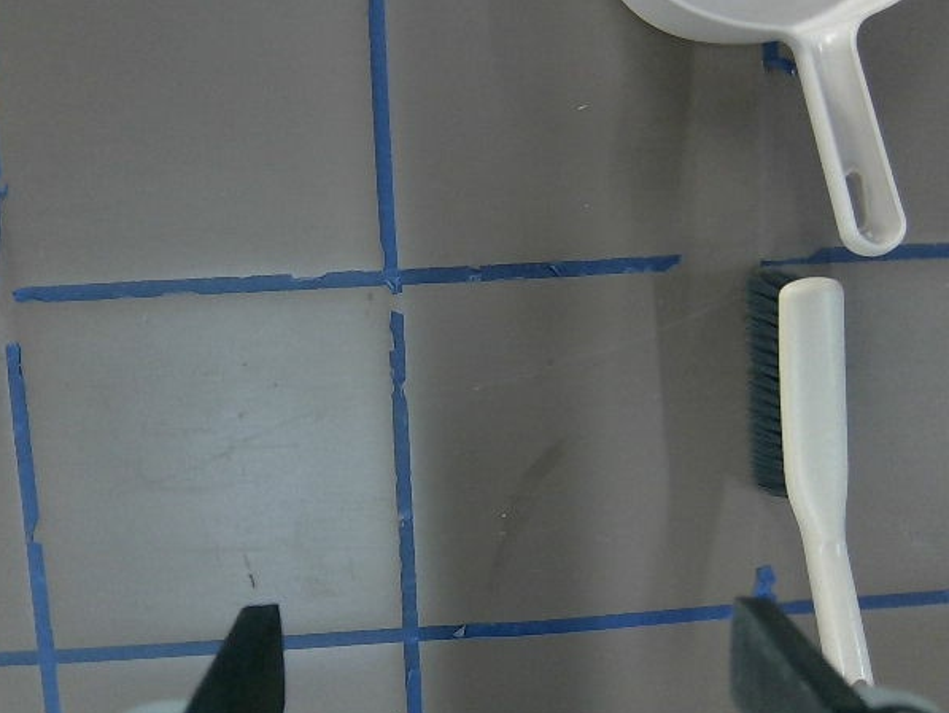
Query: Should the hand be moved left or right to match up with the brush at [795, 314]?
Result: Hmm, right.
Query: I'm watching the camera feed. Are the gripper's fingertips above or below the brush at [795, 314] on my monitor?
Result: In the frame, the gripper's fingertips are below the brush at [795, 314].
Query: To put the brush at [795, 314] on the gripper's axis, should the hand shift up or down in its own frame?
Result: The gripper should go up.
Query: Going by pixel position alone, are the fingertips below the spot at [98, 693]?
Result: No.
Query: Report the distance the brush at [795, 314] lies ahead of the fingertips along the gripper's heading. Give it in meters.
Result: Around 0.27 m to go.
